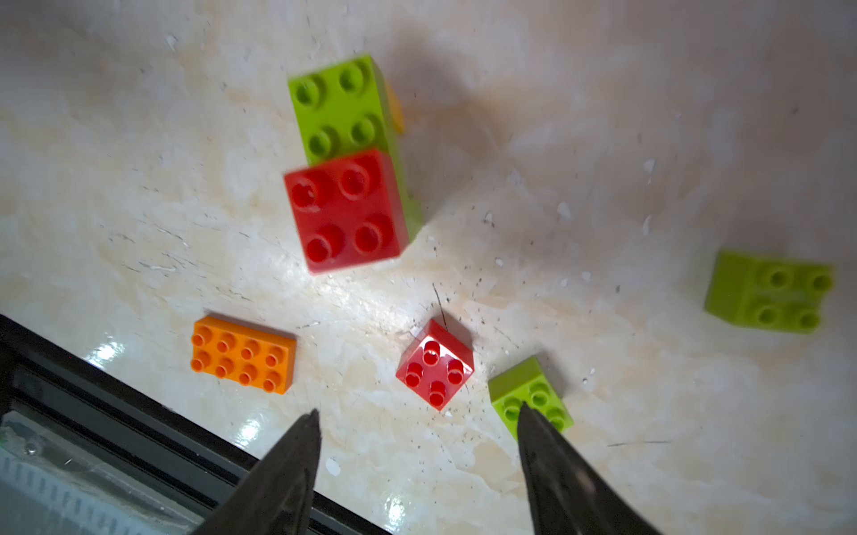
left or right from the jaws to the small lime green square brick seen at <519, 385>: Right
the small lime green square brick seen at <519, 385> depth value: 160 millimeters
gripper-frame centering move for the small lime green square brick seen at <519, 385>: Right 53 millimeters, down 40 millimeters
